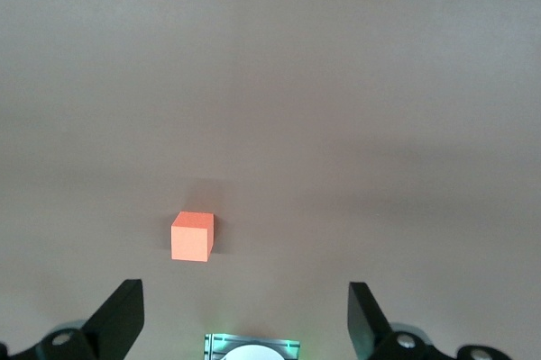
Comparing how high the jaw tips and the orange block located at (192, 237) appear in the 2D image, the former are lower.
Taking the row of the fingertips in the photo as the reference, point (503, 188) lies above it.
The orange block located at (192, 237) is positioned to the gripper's left.
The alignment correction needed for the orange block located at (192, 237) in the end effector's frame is 11.8 centimetres to the left and 11.5 centimetres down.
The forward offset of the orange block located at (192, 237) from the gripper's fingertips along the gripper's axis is 40.9 centimetres.
